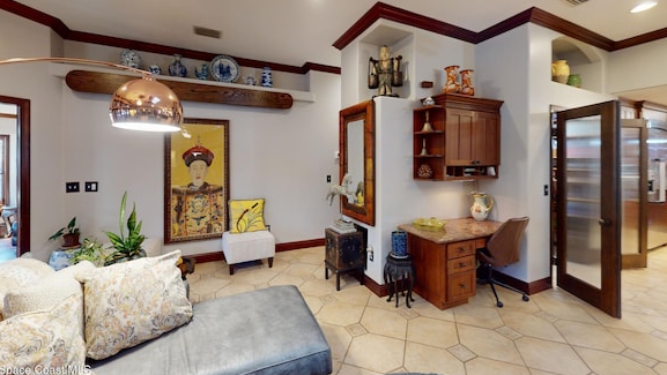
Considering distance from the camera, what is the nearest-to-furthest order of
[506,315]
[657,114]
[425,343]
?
[425,343], [506,315], [657,114]

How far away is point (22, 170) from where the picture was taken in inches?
111

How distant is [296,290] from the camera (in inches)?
83.4

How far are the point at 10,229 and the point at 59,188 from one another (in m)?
3.38

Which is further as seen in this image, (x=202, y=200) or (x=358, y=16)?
(x=202, y=200)

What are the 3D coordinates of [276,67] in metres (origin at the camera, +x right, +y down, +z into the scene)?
(-0.89, -1.89, 4.35)

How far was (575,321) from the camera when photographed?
101 inches

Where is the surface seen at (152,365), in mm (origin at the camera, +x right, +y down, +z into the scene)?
(-868, 848, 1347)

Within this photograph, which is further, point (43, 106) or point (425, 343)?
point (43, 106)

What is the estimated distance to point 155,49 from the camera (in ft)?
11.9

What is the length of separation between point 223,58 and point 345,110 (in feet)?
6.49

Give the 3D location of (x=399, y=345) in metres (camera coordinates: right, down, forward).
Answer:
(0.51, 1.23, 2.23)

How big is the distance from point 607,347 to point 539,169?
5.52ft

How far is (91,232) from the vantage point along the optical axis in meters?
3.39

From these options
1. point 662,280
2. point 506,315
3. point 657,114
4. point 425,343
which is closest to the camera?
point 425,343

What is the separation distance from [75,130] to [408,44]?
401 cm

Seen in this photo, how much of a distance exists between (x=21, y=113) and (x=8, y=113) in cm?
380

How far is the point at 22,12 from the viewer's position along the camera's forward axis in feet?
8.83

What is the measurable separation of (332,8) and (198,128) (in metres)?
2.34

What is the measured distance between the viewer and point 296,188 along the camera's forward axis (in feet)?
14.8

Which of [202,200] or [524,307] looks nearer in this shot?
[524,307]

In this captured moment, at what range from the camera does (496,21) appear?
308 cm

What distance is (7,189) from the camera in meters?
5.60
